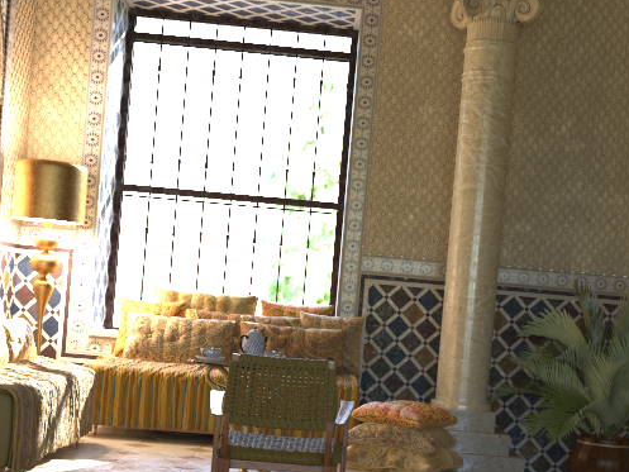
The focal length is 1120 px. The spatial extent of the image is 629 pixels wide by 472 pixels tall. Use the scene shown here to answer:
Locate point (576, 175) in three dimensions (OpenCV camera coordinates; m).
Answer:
(3.06, -0.71, 13.03)

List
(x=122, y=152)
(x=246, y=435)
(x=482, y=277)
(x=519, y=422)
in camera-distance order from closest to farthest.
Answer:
(x=246, y=435)
(x=482, y=277)
(x=519, y=422)
(x=122, y=152)

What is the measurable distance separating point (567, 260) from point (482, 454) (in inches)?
106

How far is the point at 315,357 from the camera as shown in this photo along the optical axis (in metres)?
12.1

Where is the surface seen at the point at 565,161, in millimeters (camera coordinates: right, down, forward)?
(2924, -869, 13046)

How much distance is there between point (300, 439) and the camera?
23.4 ft

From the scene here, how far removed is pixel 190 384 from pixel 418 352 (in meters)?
2.83

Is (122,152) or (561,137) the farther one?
(122,152)

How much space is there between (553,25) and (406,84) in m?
1.84

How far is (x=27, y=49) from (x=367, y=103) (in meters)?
3.83

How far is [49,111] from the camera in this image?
13.1m

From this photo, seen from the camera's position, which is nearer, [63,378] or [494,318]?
[63,378]

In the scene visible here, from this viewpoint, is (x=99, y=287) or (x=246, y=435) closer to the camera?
(x=246, y=435)

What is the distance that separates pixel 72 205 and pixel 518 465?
17.8ft

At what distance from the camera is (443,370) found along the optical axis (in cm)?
1210

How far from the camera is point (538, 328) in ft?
39.0

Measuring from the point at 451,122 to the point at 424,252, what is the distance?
1539 mm

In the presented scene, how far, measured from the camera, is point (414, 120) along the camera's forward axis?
13077 millimetres

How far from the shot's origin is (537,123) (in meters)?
13.1

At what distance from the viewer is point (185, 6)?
13863 millimetres

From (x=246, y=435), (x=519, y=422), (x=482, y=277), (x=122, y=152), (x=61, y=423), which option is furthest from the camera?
(x=122, y=152)

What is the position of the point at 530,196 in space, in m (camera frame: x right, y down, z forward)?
(2.52, -0.46, 13.02)

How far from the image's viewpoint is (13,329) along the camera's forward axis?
401 inches
